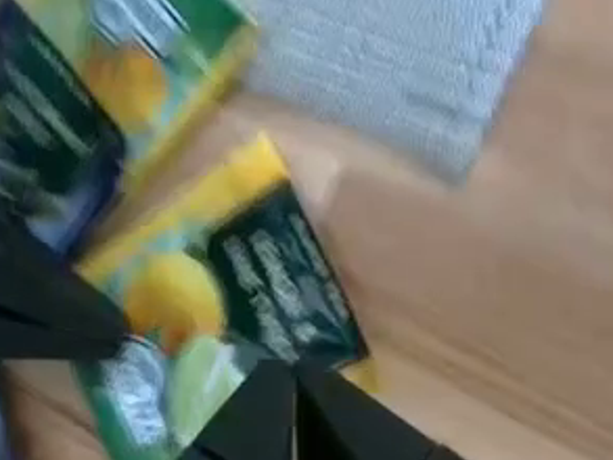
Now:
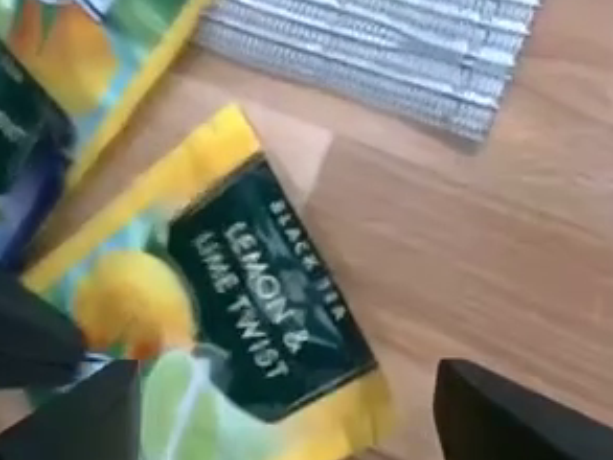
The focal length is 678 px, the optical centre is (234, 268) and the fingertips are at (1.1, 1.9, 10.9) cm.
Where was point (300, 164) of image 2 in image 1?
[315, 186]
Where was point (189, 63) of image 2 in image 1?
[228, 96]
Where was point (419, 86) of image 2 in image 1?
[415, 125]
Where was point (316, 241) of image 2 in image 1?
[326, 251]
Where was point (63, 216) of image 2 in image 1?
[116, 219]
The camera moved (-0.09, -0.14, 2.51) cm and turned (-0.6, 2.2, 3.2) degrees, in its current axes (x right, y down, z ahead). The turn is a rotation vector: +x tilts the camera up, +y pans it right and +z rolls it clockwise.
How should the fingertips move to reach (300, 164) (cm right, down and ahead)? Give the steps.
In image 1: (315, 186)
Lens distortion: small
Corrected for the turn = (315, 186) rotated by (0.6, -2.2, -3.2) degrees = (284, 175)
Disparity in x = 284 - 300 = -16 px
Pixels from centre = 284 - 234 = 50 px
Depth = (focal length * move right - pixels from centre * move ahead) / disparity = (678 * (-0.09) - 50 * 2.51) / (-16) = (-61.02 - 125.5) / (-16) = -186.52 / (-16) = 11.7 cm
Right of the camera = (x - centre x) * depth / focal length = (300 - 234) * 11.7 / 678 = 1.1 cm
Down from the camera = (y - centre y) * depth / focal length = (164 - 268) * 11.7 / 678 = -1.8 cm
From the fingertips = (right, down, depth) - fingertips = (1.1, -1.8, 11.7) - (1.1, 1.9, 10.9) = (0.0, -3.7, 0.8) cm
Would closing now pinch that exact spot? no
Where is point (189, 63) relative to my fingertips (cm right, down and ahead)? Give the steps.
In image 1: (228, 96)
Lens distortion: small
Corrected for the turn = (228, 96) rotated by (0.6, -2.2, -3.2) degrees = (192, 90)
Disparity in y = 90 - 63 = 27 px
Pixels from centre = 90 - 268 = -178 px
Depth = (focal length * move down - pixels from centre * move ahead) / disparity = (678 * (-0.14) - (-178) * 2.51) / 27 = (-94.92 - (-446.78)) / 27 = 351.86 / 27 = 13.0 cm
Right of the camera = (x - centre x) * depth / focal length = (189 - 234) * 13.0 / 678 = -0.9 cm
Down from the camera = (y - centre y) * depth / focal length = (63 - 268) * 13.0 / 678 = -3.9 cm
From the fingertips = (right, down, depth) - fingertips = (-0.9, -3.9, 13.0) - (1.1, 1.9, 10.9) = (-2.0, -5.8, 2.1) cm
Would closing now pinch that exact spot? no
